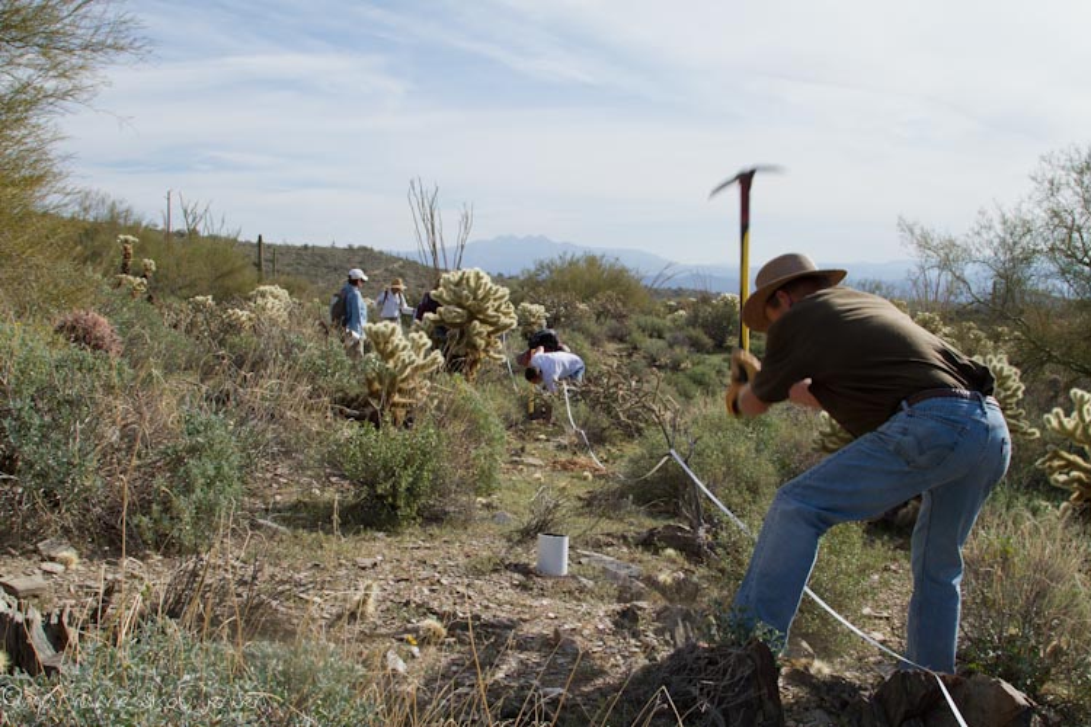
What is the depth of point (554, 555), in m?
5.555
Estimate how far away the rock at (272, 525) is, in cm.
576.6
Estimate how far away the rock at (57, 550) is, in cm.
498.8
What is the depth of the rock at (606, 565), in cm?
587.1
